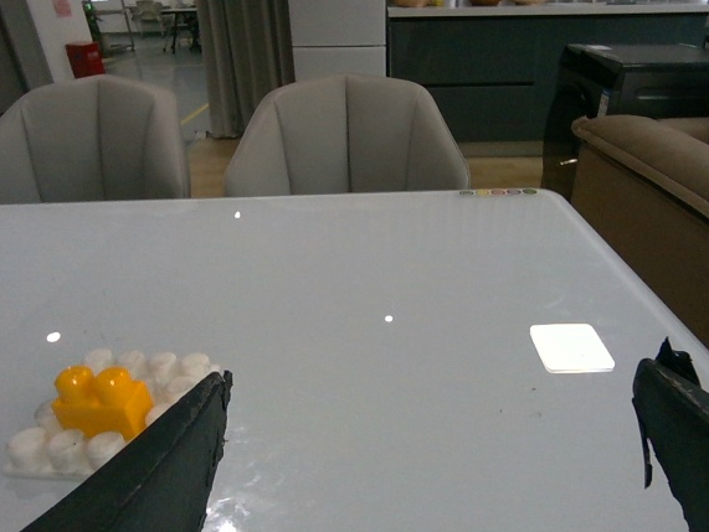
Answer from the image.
Query: Let me know whether the point at (x=51, y=112) is farther from the camera than 80 centimetres. (Y/N)
Result: Y
Query: Can you tell how far the point at (x=313, y=257) is from the camera, in centimetres? Roughly is fine. Say it as you would aloud.
Result: seventy-one centimetres
Query: Say the depth of the point at (x=78, y=391). (in centimetres) Roughly is fine. Say it as you would aloud.
Result: thirty-nine centimetres
